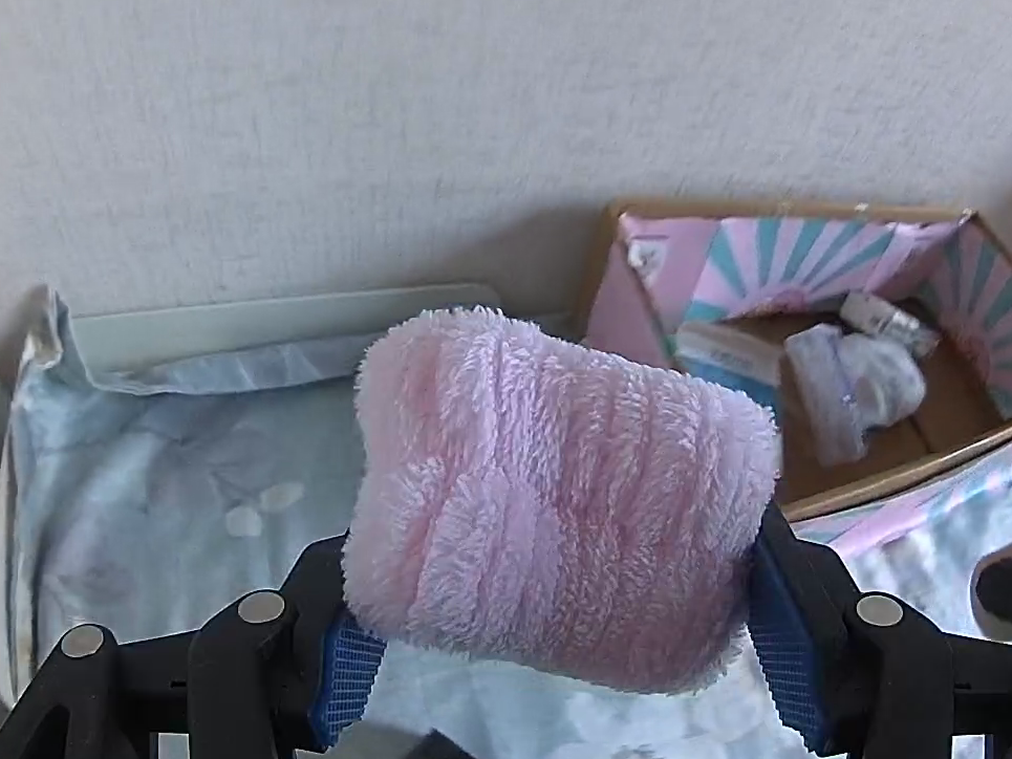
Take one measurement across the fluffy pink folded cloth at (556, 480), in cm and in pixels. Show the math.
True span ≈ 4.8 cm
Opposite edges: (515, 662), (586, 348)
Apparent span = √((586 - 515)² + (662 - 348)²) = 322 px
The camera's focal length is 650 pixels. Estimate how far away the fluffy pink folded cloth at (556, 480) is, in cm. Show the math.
Depth = focal length × true span / apparent span = 650 × 4.8 / 322 = 9.7 cm
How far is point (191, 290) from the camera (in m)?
0.279
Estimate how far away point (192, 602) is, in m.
0.245
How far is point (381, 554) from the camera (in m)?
0.082
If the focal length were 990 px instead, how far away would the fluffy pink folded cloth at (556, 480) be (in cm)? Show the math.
Depth = focal length × true span / apparent span = 990 × 4.8 / 322 = 14.8 cm
